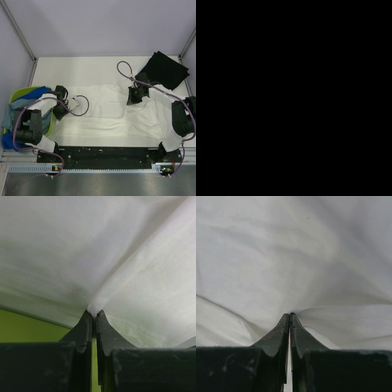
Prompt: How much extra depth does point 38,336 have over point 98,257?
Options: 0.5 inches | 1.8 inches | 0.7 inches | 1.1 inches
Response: 1.1 inches

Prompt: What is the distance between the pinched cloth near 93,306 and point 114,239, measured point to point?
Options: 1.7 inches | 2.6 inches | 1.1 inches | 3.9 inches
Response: 2.6 inches

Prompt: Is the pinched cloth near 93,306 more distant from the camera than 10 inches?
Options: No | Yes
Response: No

